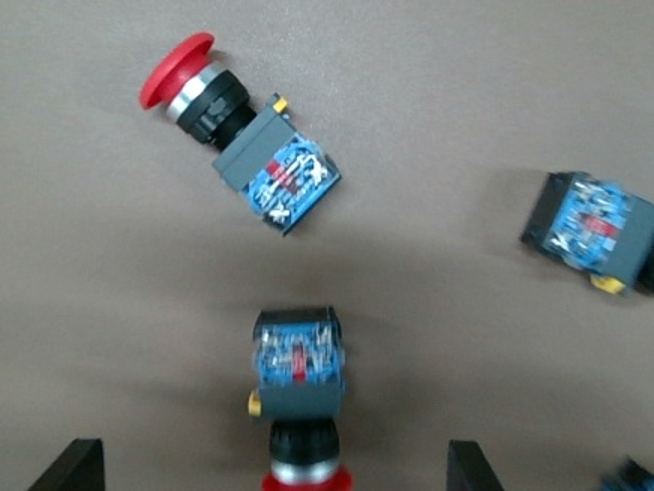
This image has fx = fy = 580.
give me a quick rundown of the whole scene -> Several push-button switch assemblies with blue and dark grey bodies are scattered on a plain grey-brown surface, some running out of frame. Two of them show red mushroom heads. Two dark gripper fingers poke in at the bottom edge.
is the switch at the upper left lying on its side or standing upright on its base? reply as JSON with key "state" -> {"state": "lying on its side"}
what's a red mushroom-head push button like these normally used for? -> Emergency stopping a machine
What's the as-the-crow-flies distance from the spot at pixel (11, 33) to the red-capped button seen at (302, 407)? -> roughly 7.6 inches
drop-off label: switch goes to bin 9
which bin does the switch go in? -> Bin 9
